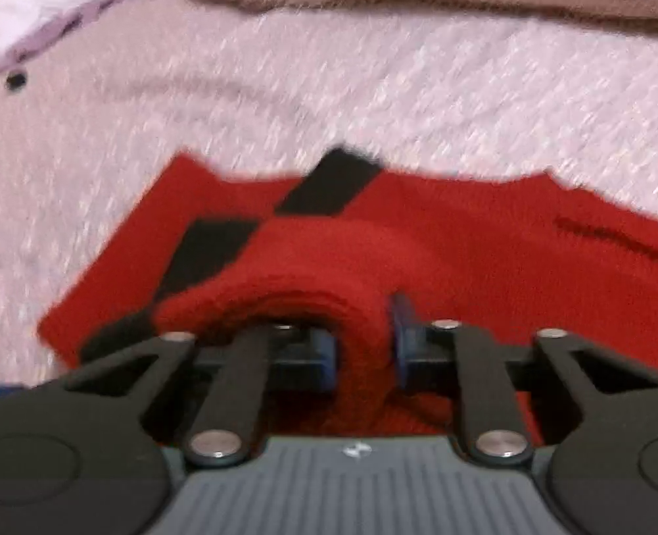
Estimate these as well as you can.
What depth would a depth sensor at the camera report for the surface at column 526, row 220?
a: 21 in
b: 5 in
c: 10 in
c
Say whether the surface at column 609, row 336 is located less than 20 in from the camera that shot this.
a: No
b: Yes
b
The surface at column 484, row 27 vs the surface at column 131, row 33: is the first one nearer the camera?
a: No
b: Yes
b
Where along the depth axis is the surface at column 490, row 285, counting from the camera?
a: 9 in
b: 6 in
a
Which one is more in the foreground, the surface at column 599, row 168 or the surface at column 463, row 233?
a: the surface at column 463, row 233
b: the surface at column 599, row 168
a
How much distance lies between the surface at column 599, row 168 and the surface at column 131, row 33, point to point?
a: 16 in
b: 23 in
b
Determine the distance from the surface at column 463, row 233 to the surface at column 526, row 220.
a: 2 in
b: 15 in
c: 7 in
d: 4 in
a
